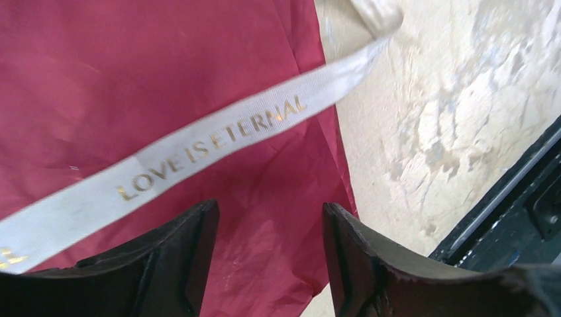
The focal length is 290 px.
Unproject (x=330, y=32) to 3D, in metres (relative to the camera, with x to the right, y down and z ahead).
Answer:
(0.035, -0.090, 0.203)

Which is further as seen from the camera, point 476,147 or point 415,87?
point 476,147

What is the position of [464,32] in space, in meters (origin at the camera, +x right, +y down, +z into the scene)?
(0.161, -0.110, 0.246)

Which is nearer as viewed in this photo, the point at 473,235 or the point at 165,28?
the point at 165,28

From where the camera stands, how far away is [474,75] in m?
0.260

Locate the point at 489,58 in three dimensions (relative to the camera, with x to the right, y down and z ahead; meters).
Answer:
(0.195, -0.093, 0.262)

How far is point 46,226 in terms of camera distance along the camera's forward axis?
13.4cm

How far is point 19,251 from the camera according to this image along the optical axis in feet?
0.429

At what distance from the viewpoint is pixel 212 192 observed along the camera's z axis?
0.167 metres

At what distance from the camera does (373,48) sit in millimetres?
195

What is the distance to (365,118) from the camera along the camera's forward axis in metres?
0.228

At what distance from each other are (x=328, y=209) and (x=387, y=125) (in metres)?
0.139

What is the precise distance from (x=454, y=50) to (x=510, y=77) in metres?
0.082

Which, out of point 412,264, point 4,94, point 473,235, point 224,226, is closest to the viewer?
point 412,264

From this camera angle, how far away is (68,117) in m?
0.134

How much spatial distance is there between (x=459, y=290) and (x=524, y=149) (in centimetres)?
36.3

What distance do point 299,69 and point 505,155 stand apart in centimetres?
26.8

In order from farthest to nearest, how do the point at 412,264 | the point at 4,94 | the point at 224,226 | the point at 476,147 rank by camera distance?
the point at 476,147 > the point at 224,226 > the point at 4,94 > the point at 412,264

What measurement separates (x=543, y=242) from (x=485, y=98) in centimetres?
21.5

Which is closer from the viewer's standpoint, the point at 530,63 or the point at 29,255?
the point at 29,255

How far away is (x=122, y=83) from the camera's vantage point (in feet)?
0.459

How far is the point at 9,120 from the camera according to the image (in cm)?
12.5

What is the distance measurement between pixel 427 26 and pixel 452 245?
220 mm
